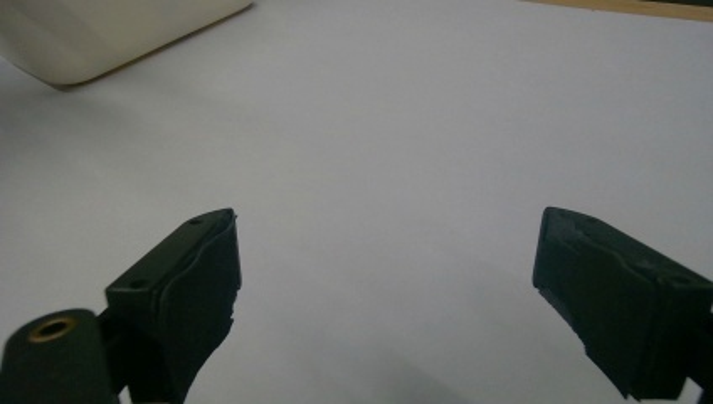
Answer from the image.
Relative to the spot at 649,340, how far back does the spot at 520,120 sit, in metres?
0.169
Say the depth of the spot at 291,17. Give it in metres.
0.393
What's the range from the camera to the spot at 269,239, in metres?
0.182
